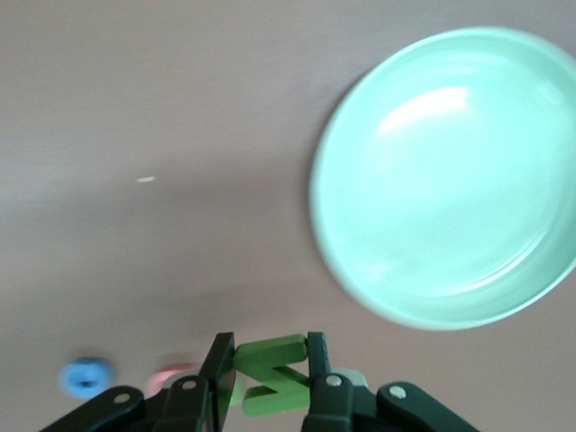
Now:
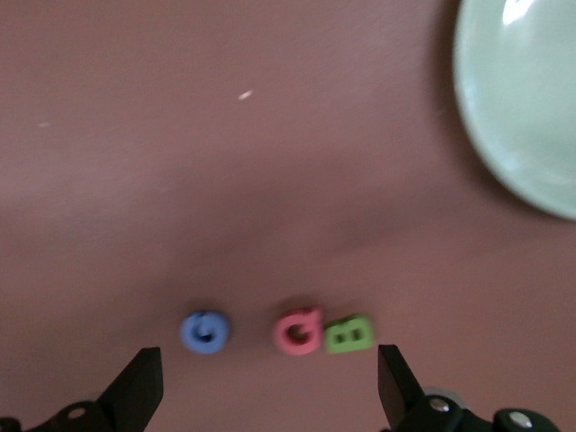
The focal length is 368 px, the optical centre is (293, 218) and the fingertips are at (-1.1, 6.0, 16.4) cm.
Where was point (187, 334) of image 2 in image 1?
[65, 380]
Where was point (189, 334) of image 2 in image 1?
[66, 380]
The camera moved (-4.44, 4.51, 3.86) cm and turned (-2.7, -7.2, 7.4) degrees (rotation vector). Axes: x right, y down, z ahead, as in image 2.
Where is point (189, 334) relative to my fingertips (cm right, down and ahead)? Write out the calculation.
Same point in image 1: (66, 380)
Lens distortion: small
With the camera's turn undone = (66, 380) rotated by (2.7, 7.2, -7.4) degrees = (148, 373)
Disparity in x = 148 - 189 = -41 px
Pixels from centre = 148 - 293 = -145 px
Depth = (focal length * move right - pixels from centre * move ahead) / disparity = (368 * (-4.44) - (-145) * 3.86) / (-41) = (-1633.92 - (-559.7)) / (-41) = -1074.22 / (-41) = 26.2 cm
Right of the camera = (x - centre x) * depth / focal length = (189 - 293) * 26.2 / 368 = -7.4 cm
Down from the camera = (y - centre y) * depth / focal length = (334 - 218) * 26.2 / 368 = 8.3 cm
Offset = (right, down, depth) - fingertips = (-7.4, 8.3, 26.2) - (-1.1, 6.0, 16.4) = (-6.3, 2.3, 9.8) cm
Between the fingers? no
